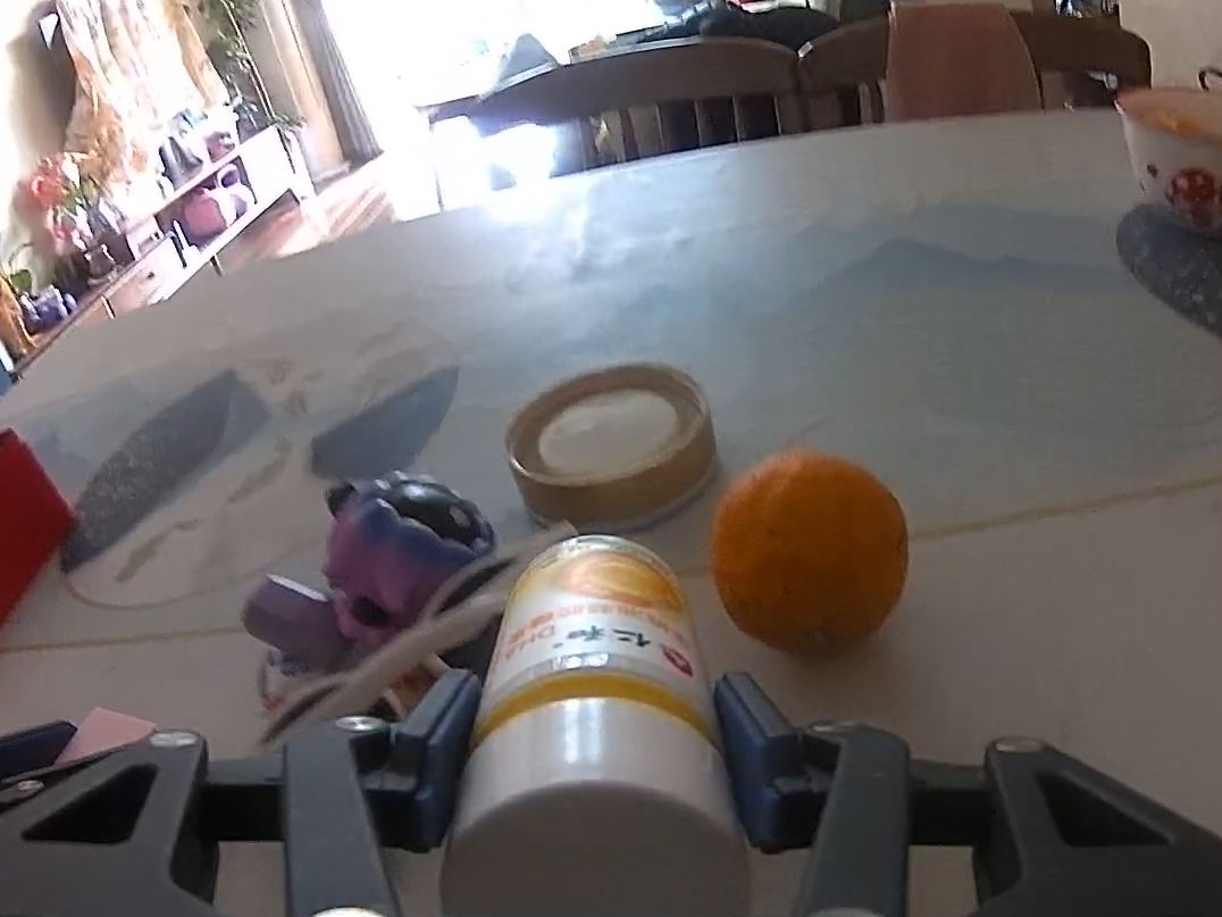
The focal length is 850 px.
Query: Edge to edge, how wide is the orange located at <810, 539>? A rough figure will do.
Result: 5 centimetres
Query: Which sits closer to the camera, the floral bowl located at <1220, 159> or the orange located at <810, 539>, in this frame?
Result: the orange
